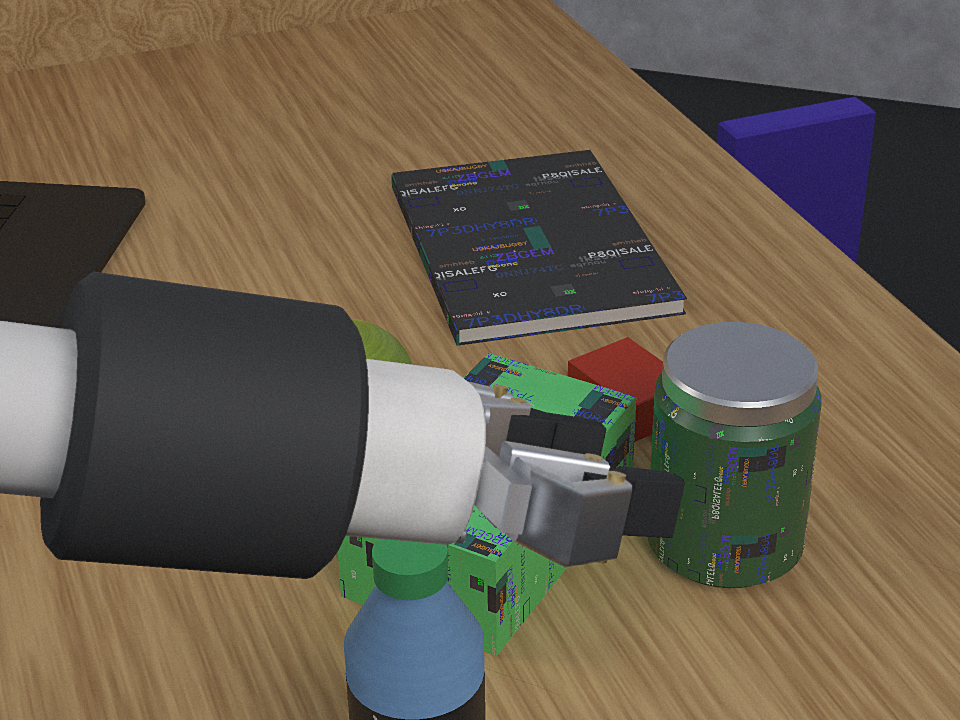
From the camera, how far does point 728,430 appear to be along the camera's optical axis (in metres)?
0.827

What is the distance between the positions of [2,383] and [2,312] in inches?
29.58

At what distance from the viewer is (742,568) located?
2.852 ft

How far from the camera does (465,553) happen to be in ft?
2.680

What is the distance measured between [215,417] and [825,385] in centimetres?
71.2

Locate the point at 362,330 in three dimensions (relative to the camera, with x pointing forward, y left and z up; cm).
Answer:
(96.1, 6.7, 1.7)

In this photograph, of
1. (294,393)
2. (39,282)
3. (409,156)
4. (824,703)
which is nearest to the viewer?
(294,393)

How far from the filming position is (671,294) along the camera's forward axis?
1111mm

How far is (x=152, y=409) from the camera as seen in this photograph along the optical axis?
38.0cm

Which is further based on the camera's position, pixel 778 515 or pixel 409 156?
pixel 409 156

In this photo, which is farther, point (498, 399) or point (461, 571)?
point (461, 571)

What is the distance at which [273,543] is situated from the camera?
400 mm

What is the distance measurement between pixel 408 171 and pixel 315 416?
0.886 m

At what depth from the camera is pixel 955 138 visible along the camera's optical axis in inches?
126.50

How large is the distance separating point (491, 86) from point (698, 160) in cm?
21.5

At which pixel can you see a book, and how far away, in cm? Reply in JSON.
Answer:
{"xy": [532, 247], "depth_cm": 116.6}

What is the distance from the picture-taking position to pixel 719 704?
2.670ft

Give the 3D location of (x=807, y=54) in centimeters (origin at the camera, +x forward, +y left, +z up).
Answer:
(337.1, -65.8, 61.4)

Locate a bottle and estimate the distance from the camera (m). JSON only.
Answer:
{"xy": [414, 642], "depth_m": 0.667}
